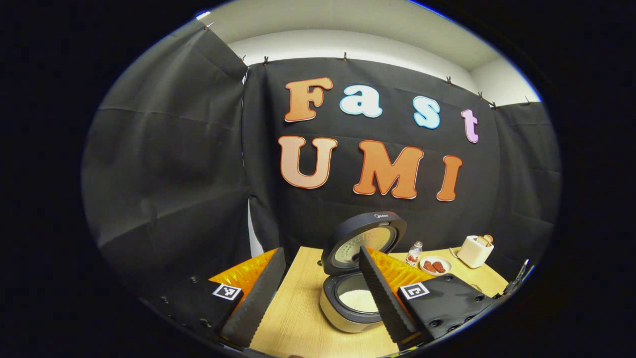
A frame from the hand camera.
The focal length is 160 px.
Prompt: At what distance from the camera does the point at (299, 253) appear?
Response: ~79.1cm

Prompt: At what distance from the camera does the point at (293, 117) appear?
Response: ~84.8cm

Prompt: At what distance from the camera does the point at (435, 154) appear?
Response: ~73.6cm

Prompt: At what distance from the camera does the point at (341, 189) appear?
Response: ~83.9cm

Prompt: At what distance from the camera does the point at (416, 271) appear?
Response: ~8.3cm

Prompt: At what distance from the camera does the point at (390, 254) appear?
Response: ~77.2cm

